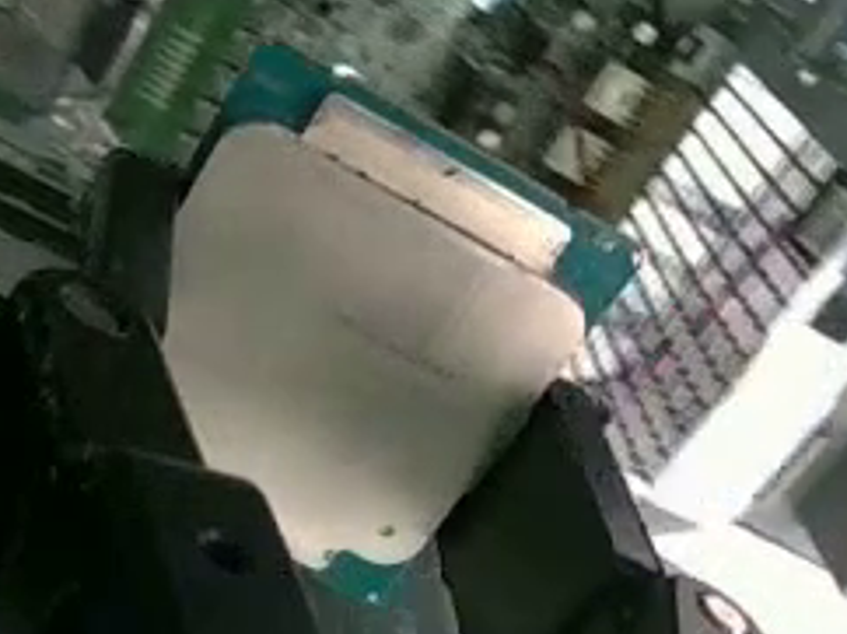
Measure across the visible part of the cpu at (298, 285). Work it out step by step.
Real size ≈ 4.3 cm
Edges: (182, 202), (510, 436)
Size in the image = √((510 − 182)² + (436 − 202)²) = 403 px
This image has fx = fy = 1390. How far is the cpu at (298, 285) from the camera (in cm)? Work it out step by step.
Distance = focal length × real size / size in the image = 1390 × 4.3 / 403 = 14.8 cm
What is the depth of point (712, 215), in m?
0.294
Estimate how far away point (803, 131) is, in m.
0.274
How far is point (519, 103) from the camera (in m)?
0.358
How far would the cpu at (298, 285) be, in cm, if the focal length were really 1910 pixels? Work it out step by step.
Distance = focal length × real size / size in the image = 1910 × 4.3 / 403 = 20.4 cm
